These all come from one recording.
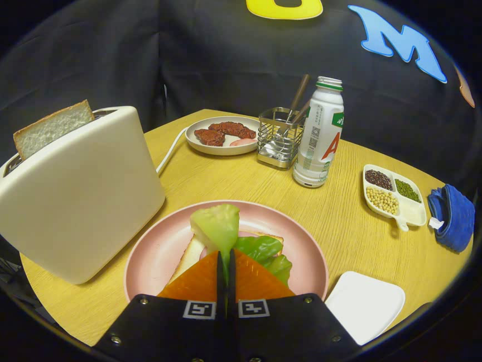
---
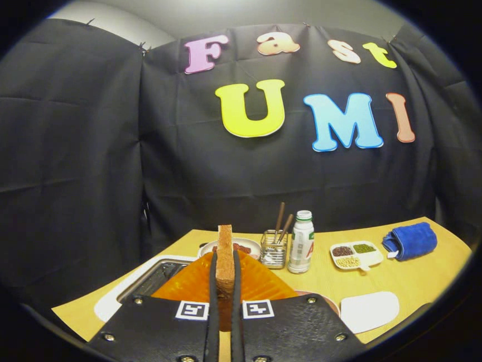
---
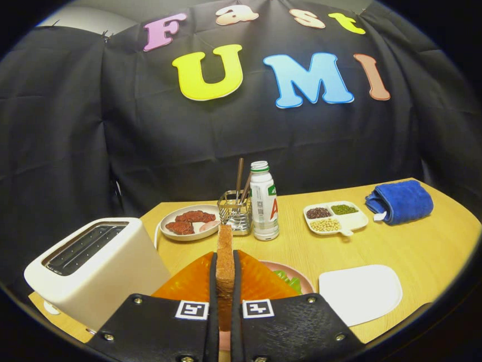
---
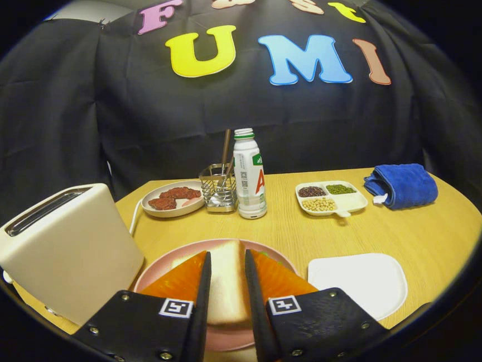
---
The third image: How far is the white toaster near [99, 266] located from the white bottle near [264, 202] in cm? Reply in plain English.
The distance of the white toaster near [99, 266] from the white bottle near [264, 202] is about 34.3 centimetres.
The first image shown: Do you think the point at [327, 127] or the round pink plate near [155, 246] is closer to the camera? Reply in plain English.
Comparing the point at [327, 127] and the round pink plate near [155, 246], the smaller distance from the camera belongs to the round pink plate near [155, 246].
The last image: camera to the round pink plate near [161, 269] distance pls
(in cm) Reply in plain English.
In camera coordinates, the round pink plate near [161, 269] has a depth of 22.2 centimetres.
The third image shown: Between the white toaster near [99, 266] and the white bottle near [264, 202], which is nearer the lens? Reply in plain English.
Of the white bottle near [264, 202] and the white toaster near [99, 266], nearest the camera position is the white toaster.
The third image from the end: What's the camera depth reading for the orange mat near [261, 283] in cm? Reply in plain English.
In camera coordinates, the orange mat near [261, 283] has a depth of 9.1 centimetres.
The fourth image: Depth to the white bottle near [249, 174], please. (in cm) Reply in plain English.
The camera's distance to the white bottle near [249, 174] comes out to 36.4 centimetres.
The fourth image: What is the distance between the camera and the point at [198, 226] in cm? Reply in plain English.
The camera's distance to the point at [198, 226] comes out to 39.6 centimetres.
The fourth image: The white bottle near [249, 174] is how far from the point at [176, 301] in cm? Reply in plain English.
The point at [176, 301] and the white bottle near [249, 174] sit about 31.5 centimetres from each other.
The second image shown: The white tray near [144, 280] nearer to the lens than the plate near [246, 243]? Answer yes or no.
Yes
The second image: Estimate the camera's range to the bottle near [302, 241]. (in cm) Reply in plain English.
The distance from the camera to the bottle near [302, 241] is 43.1 centimetres.
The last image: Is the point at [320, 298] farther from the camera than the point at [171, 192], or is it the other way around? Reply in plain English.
Measured from the camera, the farther of the point at [320, 298] and the point at [171, 192] is the point at [171, 192].
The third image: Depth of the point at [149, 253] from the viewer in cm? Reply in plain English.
In camera coordinates, the point at [149, 253] has a depth of 22.9 centimetres.
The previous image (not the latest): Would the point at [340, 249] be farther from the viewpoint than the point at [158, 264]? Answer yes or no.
Yes
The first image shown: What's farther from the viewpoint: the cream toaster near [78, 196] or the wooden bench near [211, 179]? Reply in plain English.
Of the pair the cream toaster near [78, 196] and the wooden bench near [211, 179], the one farther out is the wooden bench.
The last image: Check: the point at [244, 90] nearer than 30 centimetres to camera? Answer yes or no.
No
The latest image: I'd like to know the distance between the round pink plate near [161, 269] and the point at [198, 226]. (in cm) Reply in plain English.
distance from the round pink plate near [161, 269] to the point at [198, 226] is roughly 17.9 centimetres
